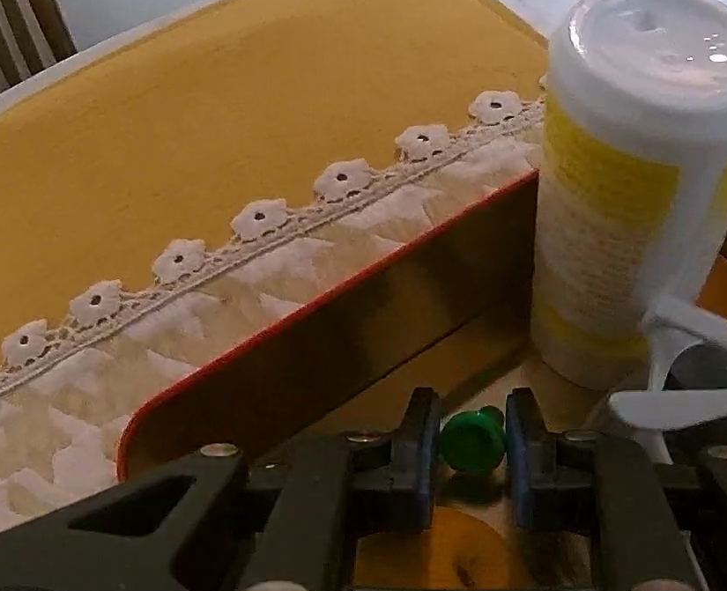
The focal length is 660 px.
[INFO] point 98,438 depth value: 20.9 centimeters
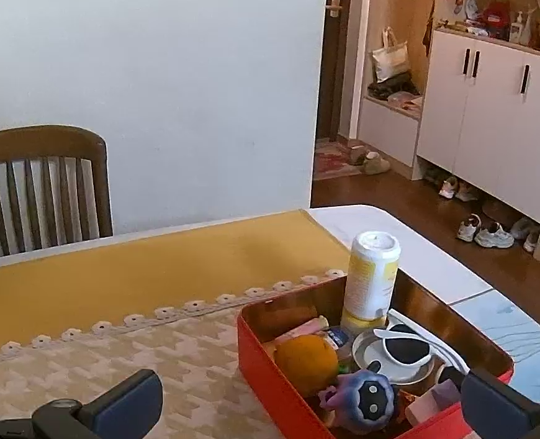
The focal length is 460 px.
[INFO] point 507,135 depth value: 208.2 centimeters
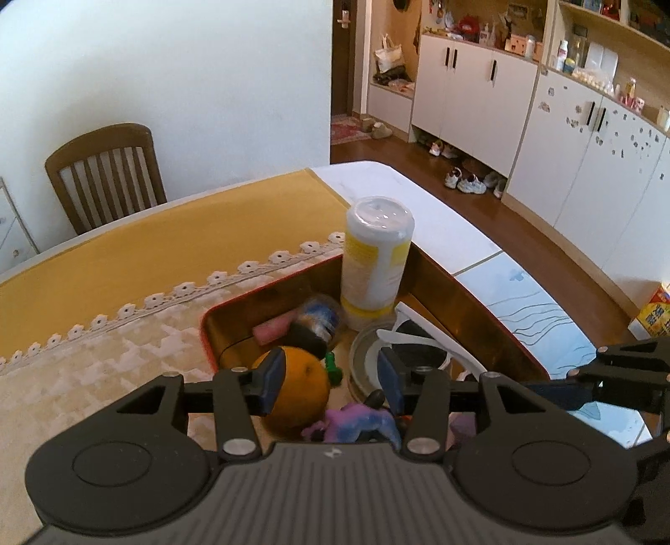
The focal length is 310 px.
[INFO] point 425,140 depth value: 234.6 centimeters
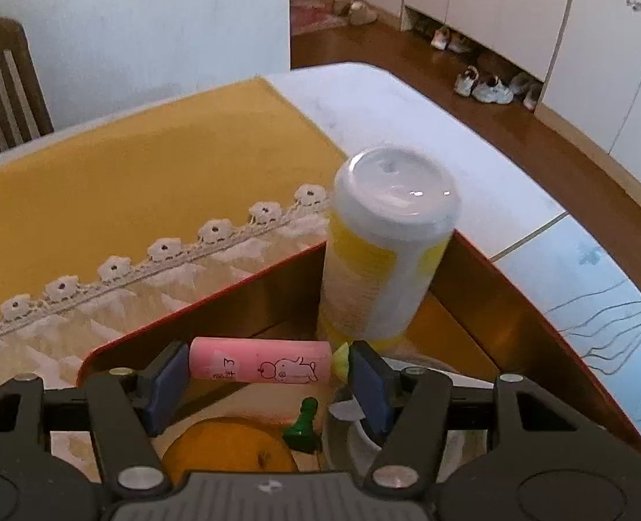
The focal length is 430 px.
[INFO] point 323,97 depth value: 38.5 centimeters
